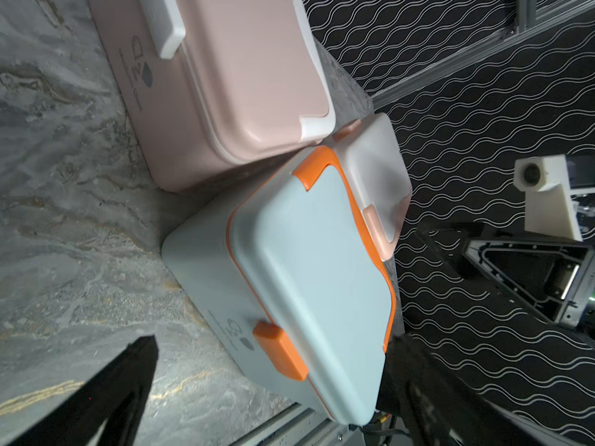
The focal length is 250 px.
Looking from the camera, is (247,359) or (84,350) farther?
(247,359)

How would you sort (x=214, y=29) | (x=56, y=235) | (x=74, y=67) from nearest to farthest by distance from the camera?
(x=214, y=29) < (x=56, y=235) < (x=74, y=67)

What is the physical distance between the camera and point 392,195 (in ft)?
1.25

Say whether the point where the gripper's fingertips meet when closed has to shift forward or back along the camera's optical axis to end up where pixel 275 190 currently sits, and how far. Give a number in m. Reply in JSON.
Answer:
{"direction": "forward", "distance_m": 0.098}

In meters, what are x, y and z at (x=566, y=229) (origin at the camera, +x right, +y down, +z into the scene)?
(0.250, 0.005, 0.258)

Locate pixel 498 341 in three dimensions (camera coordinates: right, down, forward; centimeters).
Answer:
(48.2, 26.7, 66.5)

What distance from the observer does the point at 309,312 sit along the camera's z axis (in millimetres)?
192

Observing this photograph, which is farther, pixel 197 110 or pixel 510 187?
pixel 510 187

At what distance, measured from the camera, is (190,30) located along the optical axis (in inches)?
6.23

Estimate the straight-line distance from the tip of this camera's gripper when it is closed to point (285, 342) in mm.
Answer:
105

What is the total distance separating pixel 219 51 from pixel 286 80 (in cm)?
6.7

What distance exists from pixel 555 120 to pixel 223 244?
2.748 ft

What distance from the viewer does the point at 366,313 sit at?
0.849 ft

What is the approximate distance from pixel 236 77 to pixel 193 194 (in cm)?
16.3

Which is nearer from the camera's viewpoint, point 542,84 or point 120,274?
point 120,274

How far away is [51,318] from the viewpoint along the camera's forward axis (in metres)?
0.18

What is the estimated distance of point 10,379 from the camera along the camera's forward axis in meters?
0.16

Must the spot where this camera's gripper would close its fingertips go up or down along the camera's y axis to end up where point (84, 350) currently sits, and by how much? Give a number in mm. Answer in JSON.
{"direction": "down", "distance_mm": 53}

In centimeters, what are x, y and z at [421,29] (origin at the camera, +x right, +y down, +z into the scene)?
(32.8, -48.4, 67.5)

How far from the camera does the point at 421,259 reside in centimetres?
78.9

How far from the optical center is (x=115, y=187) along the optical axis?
0.23 metres

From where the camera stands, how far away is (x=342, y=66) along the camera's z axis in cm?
75.6

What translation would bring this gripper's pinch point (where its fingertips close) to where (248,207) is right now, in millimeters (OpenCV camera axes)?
(-29, -57, 86)

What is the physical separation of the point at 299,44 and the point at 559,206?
0.29 meters

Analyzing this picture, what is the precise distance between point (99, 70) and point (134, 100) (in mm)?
52

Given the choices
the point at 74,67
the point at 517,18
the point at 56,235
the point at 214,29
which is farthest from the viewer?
the point at 517,18

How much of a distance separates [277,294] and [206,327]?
148mm
